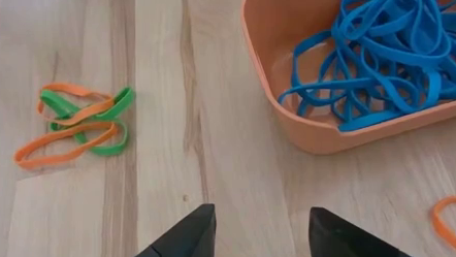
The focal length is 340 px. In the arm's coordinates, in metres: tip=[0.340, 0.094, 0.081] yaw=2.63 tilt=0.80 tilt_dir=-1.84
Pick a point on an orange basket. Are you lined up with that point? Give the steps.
Orange basket: at (290, 8)
Spot straight below the gripper: (290, 255)
Gap right in the image ~ 0.014 m
Gap up in the image ~ 0.143 m
Image right, in the arm's axes = (cos(yaw), sin(yaw)) = (cos(2.63), sin(2.63)) = (-0.872, 0.490)
Image up, in the arm's axes = (-sin(yaw), cos(yaw)) = (-0.490, -0.872)
Move = gap right * image right + gap up * image up = 0.014 * (-0.872, 0.490) + 0.143 * (-0.490, -0.872) = (-0.082, -0.118) m
Goal = tip + move = (0.340, 0.094) + (-0.082, -0.118) = (0.258, -0.024) m
Distance to move = sqrt((-0.082)**2 + (-0.118)**2) = 0.144 m
Lined up (within 0.02 m)? 0.144 >= 0.02, so no
